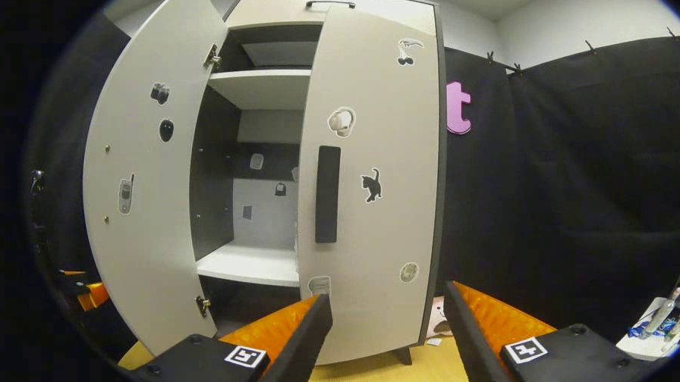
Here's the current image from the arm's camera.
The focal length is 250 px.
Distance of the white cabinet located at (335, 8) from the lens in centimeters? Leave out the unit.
38.2
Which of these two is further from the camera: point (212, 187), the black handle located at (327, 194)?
point (212, 187)
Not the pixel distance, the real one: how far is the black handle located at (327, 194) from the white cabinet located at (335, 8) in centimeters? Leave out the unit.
45.1
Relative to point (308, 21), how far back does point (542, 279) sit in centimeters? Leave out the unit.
40.6
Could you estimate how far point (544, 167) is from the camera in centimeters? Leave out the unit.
85.9
